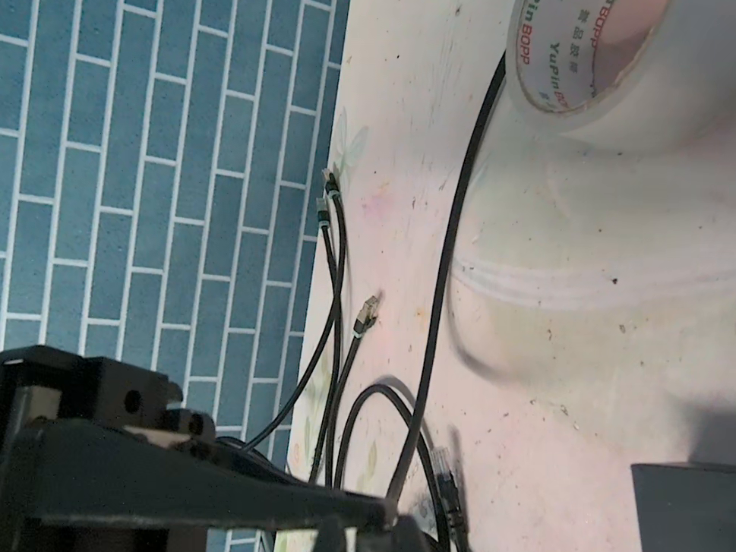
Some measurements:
In a right-to-left scan of the image, is the tape roll met before or after the midpoint?
Before.
If air were blown at the tape roll from the photo's middle outward, which way would the tape roll be pushed, left or right?
Right.
